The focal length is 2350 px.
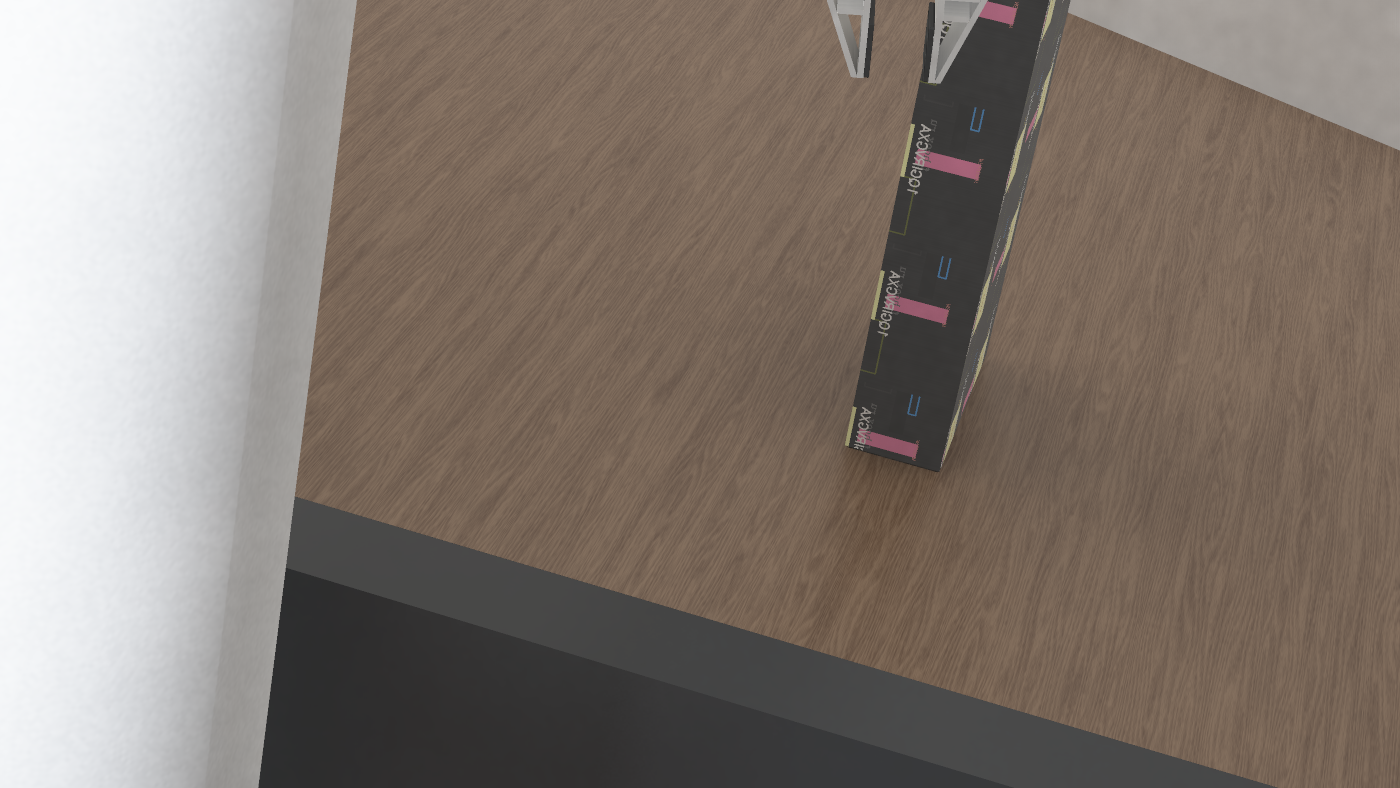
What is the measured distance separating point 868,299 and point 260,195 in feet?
8.16

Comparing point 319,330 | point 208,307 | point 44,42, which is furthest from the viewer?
point 319,330

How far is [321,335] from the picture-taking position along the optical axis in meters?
2.46

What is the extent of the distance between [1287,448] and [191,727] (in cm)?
240.0

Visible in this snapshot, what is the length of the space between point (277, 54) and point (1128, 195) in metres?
2.88

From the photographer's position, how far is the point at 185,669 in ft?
0.77

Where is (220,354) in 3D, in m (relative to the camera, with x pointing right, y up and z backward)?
(-0.045, 0.004, -0.219)

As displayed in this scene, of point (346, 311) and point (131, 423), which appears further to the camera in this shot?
point (346, 311)

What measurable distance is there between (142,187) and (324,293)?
235.7cm

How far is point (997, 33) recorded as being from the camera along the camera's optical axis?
2.15 metres

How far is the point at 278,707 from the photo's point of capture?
421mm

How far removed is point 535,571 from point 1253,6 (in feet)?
10.12

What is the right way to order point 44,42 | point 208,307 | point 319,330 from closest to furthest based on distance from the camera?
point 44,42 < point 208,307 < point 319,330

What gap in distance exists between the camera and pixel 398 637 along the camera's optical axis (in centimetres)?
40.5

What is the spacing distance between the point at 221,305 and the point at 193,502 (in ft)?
0.07

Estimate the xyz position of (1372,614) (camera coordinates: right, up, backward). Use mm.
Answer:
(656, -215, -2293)

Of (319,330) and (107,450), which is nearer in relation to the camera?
(107,450)

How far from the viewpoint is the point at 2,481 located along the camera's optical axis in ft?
0.69

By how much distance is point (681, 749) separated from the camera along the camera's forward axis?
39.9 centimetres

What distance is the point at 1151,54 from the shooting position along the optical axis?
11.263ft

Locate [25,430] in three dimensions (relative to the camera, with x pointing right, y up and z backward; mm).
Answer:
(-60, -3, -210)

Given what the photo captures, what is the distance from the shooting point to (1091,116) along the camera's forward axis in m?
3.21
